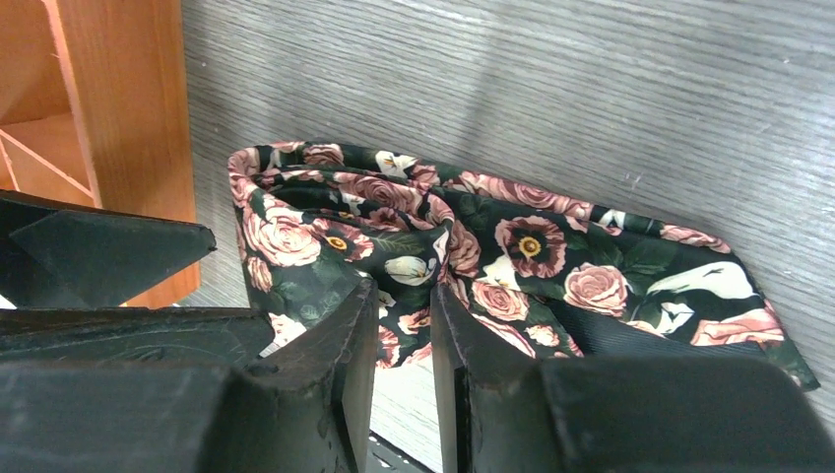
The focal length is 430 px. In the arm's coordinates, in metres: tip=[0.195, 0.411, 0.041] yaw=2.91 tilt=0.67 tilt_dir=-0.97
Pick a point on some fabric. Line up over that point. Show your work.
Fabric: at (375, 226)
Spot straight below the gripper: (403, 293)
Offset right in the picture ≈ -0.009 m
Offset up in the picture ≈ 0.025 m
Picture right, in the arm's axes = (cos(yaw), sin(yaw)) = (cos(2.91), sin(2.91)) = (-0.973, 0.230)
Picture up, in the arm's axes = (-sin(yaw), cos(yaw)) = (-0.230, -0.973)
Move = offset right × picture right + offset up × picture up = -0.009 × (-0.973, 0.230) + 0.025 × (-0.230, -0.973) = (0.003, -0.026) m
Goal = tip + move = (0.195, 0.411) + (0.003, -0.026) = (0.198, 0.385) m
Distance to move = √(0.003² + (-0.026)²) = 0.026 m
Already lined up (within 0.02 m)? 0.026 ≥ 0.02, so no
